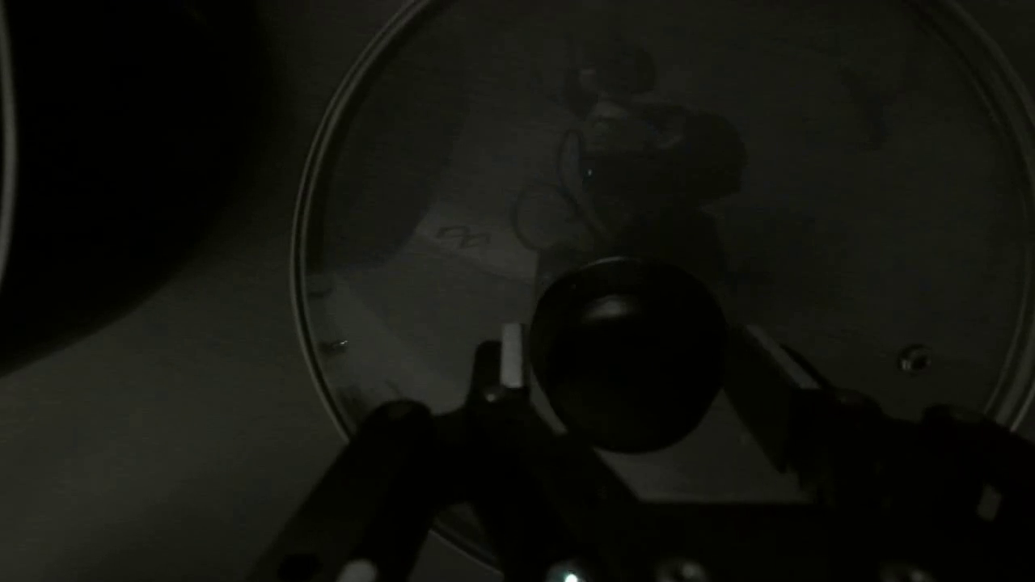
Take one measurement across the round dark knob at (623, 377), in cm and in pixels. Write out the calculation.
Actual size: about 5.3 cm
Edges: (616, 452), (635, 259)
Size in pixels = sqrt((635 - 616)^2 + (452 - 259)^2) = 194 px
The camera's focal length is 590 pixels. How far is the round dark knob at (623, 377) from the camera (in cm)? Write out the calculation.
Depth = focal length * actual size / size in pixels = 590 * 5.3 / 194 = 16.1 cm
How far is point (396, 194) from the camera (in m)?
0.213
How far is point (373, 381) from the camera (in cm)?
24.1
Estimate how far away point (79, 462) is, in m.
0.301
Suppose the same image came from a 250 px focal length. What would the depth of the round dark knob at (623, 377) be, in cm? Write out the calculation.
Depth = focal length * actual size / size in pixels = 250 * 5.3 / 194 = 6.8 cm
